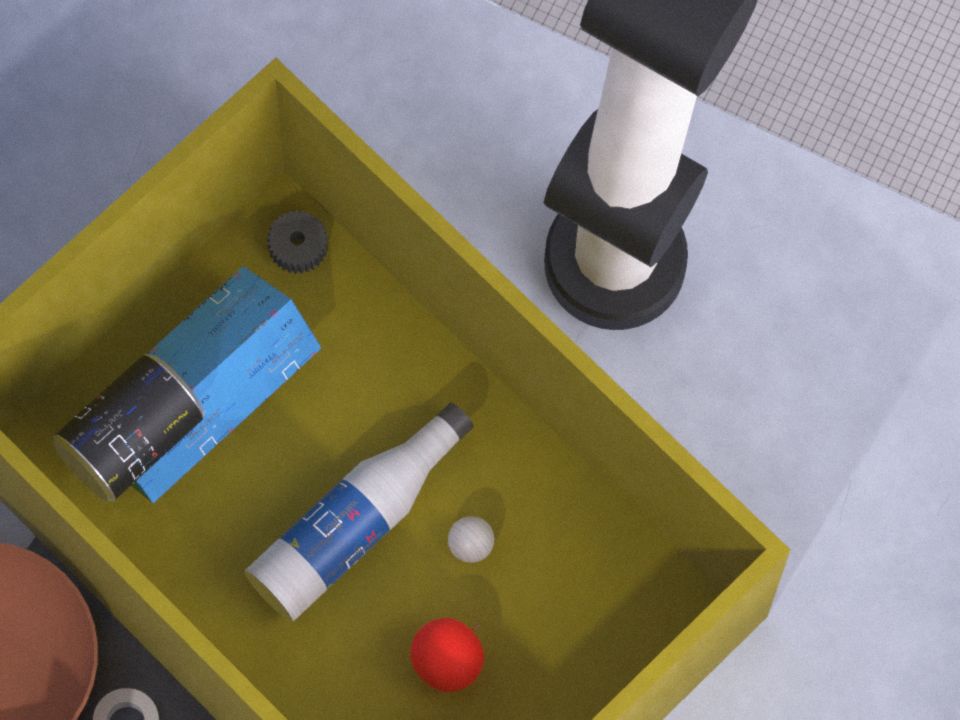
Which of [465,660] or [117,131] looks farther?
[117,131]

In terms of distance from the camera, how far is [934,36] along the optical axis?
14.524 ft

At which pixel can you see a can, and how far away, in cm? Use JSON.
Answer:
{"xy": [128, 427], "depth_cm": 315.7}

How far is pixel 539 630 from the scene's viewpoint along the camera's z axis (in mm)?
3282

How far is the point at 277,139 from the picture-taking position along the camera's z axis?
3.328 metres

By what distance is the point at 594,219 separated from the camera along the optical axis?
10.428 feet

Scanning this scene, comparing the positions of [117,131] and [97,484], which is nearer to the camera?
[97,484]

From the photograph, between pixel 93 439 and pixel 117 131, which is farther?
pixel 117 131

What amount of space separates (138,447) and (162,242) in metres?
0.219

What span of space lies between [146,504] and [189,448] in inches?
2.98

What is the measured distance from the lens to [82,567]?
10.543 feet

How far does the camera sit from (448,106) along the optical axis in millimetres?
3434

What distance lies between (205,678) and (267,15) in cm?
66.6

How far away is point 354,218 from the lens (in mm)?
3338

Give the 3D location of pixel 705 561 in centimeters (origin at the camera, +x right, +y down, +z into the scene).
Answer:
(19.2, 17.2, 325.9)

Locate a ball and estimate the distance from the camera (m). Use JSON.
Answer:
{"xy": [471, 539], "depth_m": 3.266}

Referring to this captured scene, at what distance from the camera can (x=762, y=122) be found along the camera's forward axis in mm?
4391

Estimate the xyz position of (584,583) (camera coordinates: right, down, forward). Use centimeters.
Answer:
(9.0, 19.3, 329.5)

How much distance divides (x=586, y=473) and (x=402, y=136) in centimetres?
35.4
